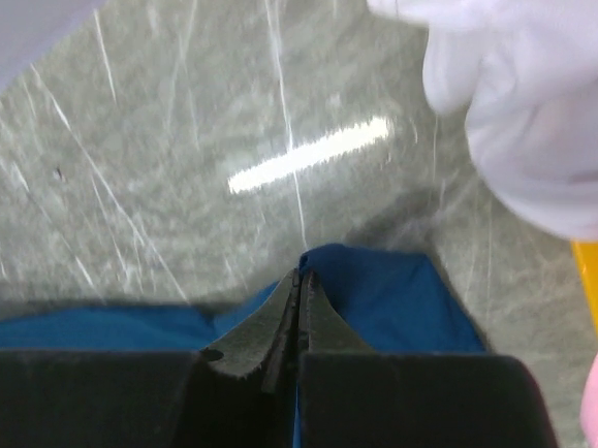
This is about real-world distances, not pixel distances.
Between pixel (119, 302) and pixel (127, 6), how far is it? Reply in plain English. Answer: roughly 26.7 cm
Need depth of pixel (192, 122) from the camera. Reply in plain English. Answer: It's 30.3 cm away.
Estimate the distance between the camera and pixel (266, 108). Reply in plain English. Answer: 27.4 cm.
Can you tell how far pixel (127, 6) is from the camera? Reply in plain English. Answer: Estimated at 29.3 cm.
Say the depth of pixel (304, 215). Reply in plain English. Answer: Close to 28.8 cm.
